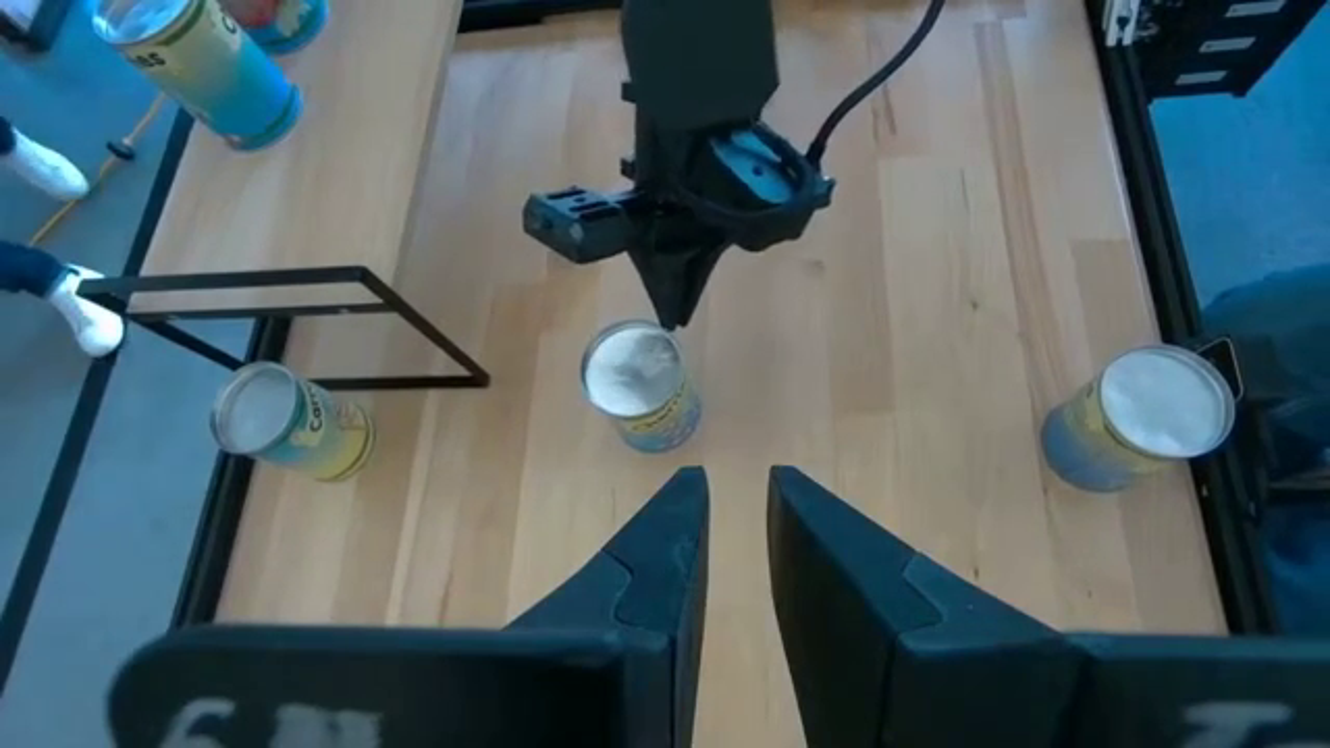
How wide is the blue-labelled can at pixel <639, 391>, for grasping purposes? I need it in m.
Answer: 0.061 metres
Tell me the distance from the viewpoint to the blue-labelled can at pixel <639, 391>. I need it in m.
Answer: 0.419 metres
